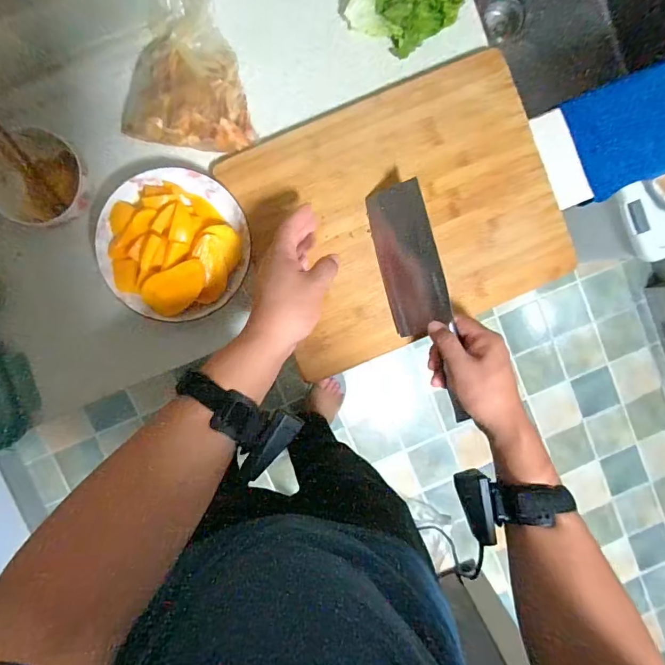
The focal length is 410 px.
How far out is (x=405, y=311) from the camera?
51.9 centimetres

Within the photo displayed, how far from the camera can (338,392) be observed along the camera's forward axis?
1.326 metres

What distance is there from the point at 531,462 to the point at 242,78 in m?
0.544

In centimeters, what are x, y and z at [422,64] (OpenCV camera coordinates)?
(11.2, -33.4, 51.8)

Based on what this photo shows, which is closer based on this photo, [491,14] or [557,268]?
[557,268]

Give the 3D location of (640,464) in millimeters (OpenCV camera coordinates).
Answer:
(1041, 448, 1404)

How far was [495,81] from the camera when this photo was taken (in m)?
0.510

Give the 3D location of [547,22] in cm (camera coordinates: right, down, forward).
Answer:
(38.5, -55.4, 74.2)

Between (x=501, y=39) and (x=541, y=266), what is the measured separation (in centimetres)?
53.8

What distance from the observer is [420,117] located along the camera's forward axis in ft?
1.675

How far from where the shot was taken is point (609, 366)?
1.391 m

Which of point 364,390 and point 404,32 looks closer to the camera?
point 404,32

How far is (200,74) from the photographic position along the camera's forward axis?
17.92 inches

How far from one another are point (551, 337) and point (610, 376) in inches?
9.32

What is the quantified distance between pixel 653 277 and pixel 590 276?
0.185m

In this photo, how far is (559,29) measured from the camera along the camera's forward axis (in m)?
0.741

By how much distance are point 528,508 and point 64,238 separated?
609mm

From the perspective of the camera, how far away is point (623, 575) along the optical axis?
1456 mm

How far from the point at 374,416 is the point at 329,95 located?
3.476ft

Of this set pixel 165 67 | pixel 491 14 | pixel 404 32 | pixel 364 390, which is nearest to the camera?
pixel 165 67

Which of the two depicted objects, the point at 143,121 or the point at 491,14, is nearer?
the point at 143,121

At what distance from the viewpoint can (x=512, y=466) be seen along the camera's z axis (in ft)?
1.356

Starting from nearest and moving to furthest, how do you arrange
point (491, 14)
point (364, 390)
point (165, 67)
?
point (165, 67) → point (491, 14) → point (364, 390)
